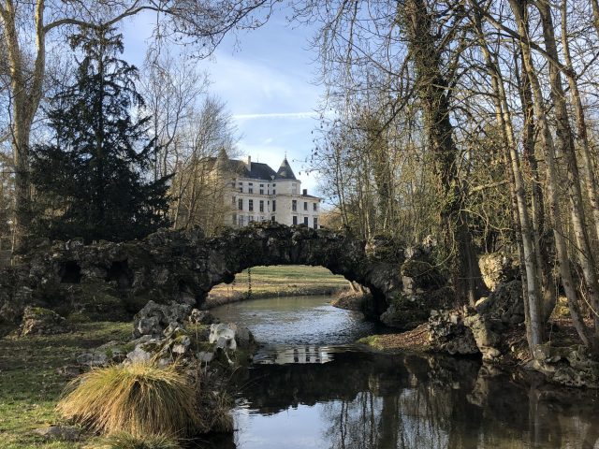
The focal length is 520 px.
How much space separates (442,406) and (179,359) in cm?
463

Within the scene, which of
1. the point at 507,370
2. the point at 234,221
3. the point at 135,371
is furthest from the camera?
the point at 234,221

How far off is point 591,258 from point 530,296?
1.97 metres

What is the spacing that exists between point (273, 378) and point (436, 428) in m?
4.55

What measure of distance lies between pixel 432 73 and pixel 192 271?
37.2 ft

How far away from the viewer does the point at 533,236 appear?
1101 cm

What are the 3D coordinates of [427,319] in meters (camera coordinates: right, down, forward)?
(4.57, 3.40, 18.52)

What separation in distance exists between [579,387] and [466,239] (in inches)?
207

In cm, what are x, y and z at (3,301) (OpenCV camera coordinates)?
(-781, 204, 1366)

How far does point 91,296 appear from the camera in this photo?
15.6 meters

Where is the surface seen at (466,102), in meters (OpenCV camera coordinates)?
(3.50, -2.56, 10.84)

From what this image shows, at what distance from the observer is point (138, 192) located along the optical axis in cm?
2025

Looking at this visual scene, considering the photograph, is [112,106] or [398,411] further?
[112,106]

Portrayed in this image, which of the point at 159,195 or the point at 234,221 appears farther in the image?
the point at 234,221

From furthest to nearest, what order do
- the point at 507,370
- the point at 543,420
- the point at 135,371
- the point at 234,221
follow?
the point at 234,221
the point at 507,370
the point at 543,420
the point at 135,371

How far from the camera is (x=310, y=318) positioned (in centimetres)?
2275

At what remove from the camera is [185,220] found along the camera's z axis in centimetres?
3462

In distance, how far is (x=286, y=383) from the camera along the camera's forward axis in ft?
36.5

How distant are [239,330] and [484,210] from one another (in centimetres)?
730

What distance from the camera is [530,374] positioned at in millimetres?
10914

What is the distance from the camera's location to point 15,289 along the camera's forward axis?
14.2 metres

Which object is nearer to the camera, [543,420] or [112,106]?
[543,420]

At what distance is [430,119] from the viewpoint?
38.4 feet
